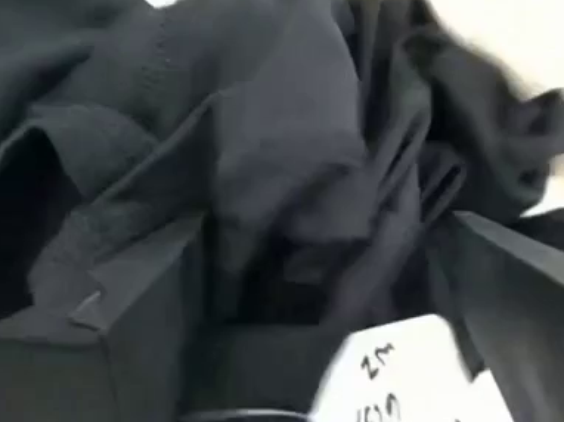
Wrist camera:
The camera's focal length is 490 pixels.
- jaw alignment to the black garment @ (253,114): 1.7 cm to the left and 3.1 cm up
